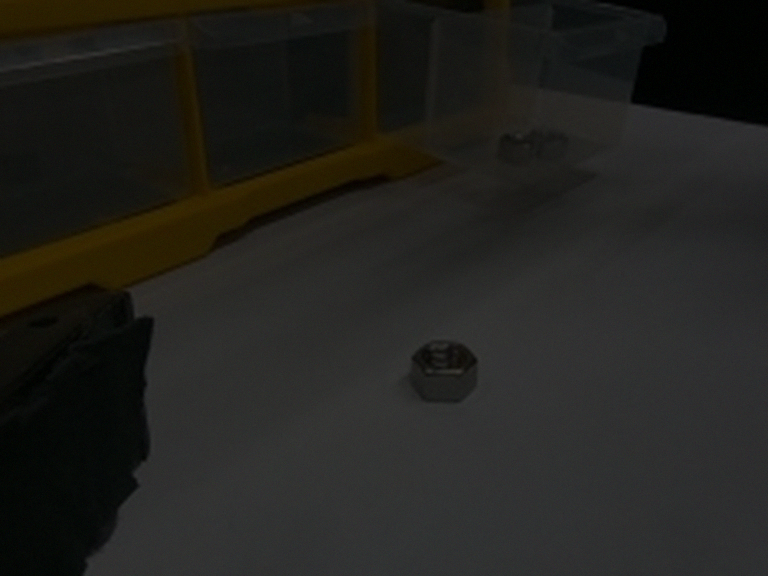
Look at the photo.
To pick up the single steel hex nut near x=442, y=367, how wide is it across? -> ~22mm
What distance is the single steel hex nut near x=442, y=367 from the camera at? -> ~246mm
